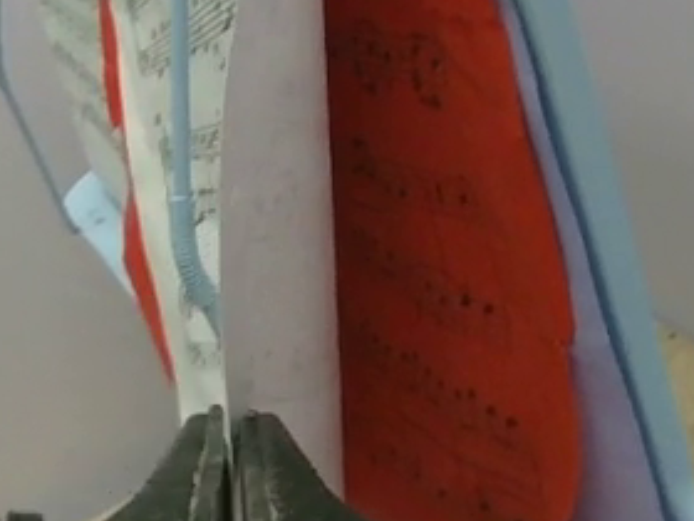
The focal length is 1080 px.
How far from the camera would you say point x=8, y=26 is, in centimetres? That's 79 centimetres.
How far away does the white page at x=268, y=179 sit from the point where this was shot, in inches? About 6 inches from the camera.
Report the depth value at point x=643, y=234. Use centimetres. 93 centimetres or so.
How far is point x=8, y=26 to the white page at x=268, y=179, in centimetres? Somewhere around 72 centimetres.
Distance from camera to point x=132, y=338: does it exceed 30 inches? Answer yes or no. Yes.
